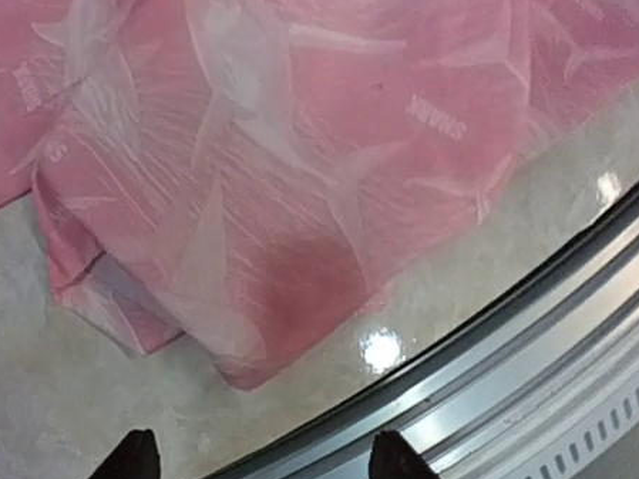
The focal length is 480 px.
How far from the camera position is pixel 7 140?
190 millimetres

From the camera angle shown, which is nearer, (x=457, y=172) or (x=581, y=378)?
(x=457, y=172)

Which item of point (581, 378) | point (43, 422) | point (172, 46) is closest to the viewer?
point (172, 46)

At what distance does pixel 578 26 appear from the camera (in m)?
0.218

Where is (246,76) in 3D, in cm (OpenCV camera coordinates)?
(-3.0, -6.8, 19.3)

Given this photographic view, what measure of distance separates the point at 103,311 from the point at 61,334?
2.6 cm

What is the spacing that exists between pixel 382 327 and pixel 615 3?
222 millimetres

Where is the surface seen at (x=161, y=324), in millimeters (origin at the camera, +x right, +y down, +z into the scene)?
(-72, 40, 212)

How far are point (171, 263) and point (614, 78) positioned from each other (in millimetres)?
246

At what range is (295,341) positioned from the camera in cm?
19.6

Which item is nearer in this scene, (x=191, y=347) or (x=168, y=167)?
(x=168, y=167)

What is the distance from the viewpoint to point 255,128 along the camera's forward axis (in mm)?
195

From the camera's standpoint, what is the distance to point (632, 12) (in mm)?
221

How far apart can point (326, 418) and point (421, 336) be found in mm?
61

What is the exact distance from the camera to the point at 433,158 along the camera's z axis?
0.194 meters

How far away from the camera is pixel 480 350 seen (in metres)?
0.234

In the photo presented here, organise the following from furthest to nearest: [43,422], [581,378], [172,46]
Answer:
[581,378], [43,422], [172,46]

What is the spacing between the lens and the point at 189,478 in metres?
0.224

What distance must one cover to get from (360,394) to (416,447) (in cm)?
4.6

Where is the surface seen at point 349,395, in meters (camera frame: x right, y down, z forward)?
(0.015, 0.076, 0.228)

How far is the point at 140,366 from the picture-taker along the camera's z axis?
0.213 metres

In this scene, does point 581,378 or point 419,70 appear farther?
point 581,378

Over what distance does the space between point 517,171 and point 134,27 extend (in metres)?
0.192
